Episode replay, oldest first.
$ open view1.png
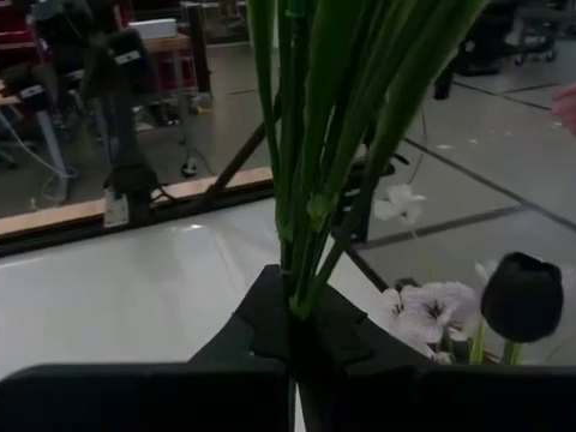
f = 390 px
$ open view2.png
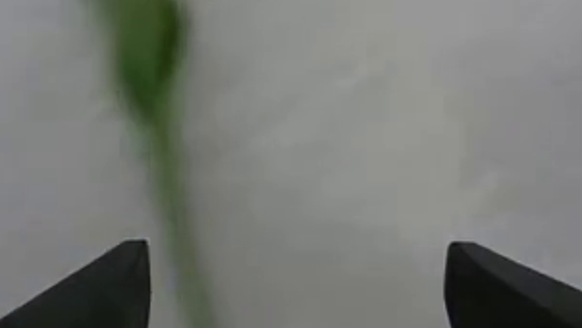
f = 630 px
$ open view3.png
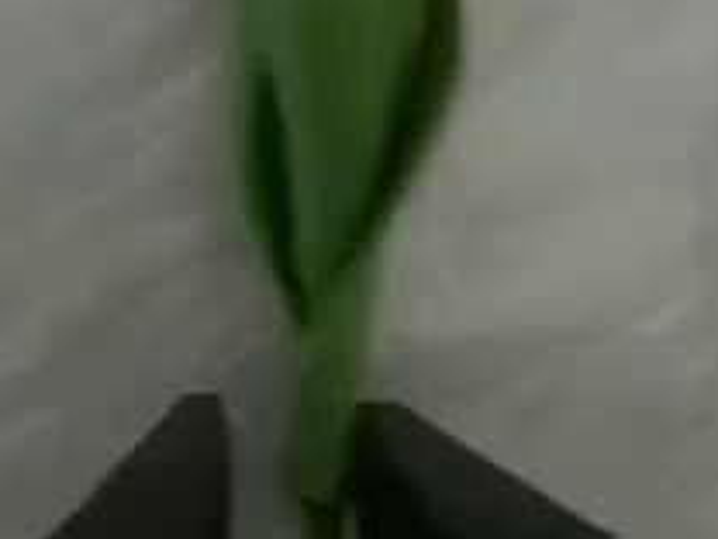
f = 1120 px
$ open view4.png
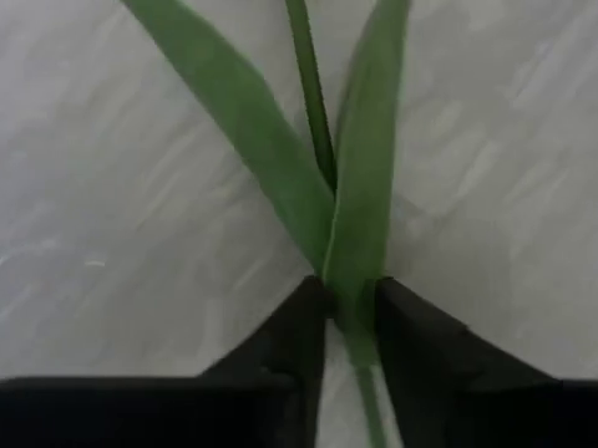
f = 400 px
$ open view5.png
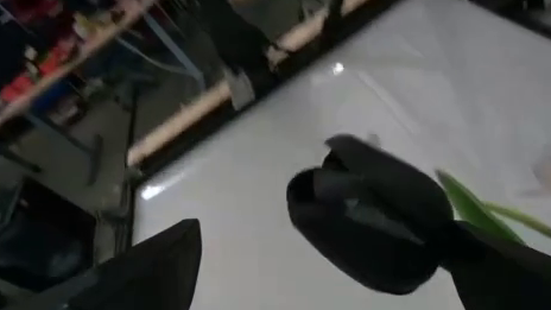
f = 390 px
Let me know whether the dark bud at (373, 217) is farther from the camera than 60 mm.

yep

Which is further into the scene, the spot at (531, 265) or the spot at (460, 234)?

It would be the spot at (460, 234).

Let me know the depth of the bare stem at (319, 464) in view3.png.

108 mm.

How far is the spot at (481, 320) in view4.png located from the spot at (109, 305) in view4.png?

Estimated: 96 mm.

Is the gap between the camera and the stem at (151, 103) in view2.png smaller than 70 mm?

nope

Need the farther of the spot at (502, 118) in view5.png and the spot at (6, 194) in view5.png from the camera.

It's the spot at (6, 194) in view5.png.

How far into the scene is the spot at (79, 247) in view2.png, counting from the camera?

It's 166 mm away.

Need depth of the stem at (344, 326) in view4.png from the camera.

102 mm, roughly.

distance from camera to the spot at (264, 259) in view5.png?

About 526 mm.

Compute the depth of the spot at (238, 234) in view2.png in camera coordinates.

Looks like 169 mm.

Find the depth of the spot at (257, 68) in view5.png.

Looks like 758 mm.

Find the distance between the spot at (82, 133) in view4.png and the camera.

About 98 mm from the camera.

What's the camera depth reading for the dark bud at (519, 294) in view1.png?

Around 190 mm.

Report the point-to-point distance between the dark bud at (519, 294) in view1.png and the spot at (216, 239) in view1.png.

I get 663 mm.

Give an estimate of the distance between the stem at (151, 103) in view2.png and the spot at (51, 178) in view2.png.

It's about 34 mm.

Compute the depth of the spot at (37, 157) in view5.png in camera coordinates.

I'd estimate 4290 mm.

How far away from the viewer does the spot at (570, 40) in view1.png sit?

It's 4393 mm away.

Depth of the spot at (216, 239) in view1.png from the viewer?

The camera is 801 mm from the spot at (216, 239) in view1.png.

